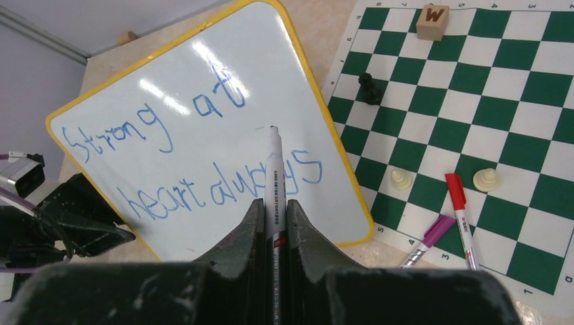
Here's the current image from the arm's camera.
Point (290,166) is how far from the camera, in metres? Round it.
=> 0.31 m.
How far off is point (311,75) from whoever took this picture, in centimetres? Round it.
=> 26 cm.
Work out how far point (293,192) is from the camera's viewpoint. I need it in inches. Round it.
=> 13 in.
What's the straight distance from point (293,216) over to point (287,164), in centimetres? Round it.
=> 20 cm.
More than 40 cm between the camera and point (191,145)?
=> No.
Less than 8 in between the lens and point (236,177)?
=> No.
